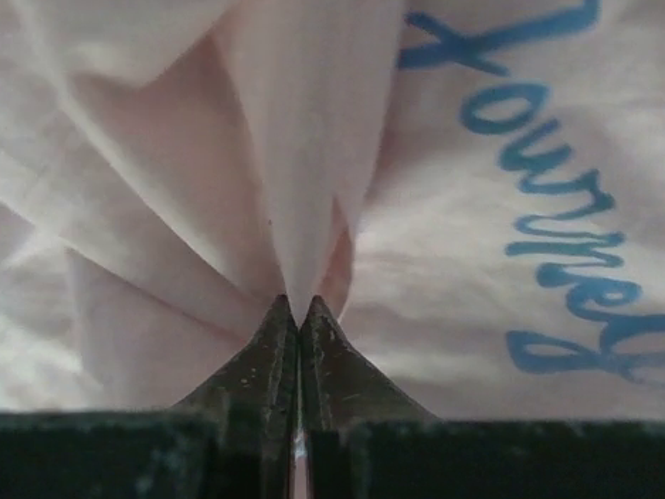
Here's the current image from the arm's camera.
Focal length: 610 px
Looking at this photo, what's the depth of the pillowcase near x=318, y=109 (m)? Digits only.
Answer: 0.141
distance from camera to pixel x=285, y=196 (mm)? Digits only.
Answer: 148
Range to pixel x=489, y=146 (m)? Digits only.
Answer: 0.157
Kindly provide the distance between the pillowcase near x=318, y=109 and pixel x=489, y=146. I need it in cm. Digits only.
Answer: 4.7
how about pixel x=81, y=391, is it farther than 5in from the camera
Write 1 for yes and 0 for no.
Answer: 1
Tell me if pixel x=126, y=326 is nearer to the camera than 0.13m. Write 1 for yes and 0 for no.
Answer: 0
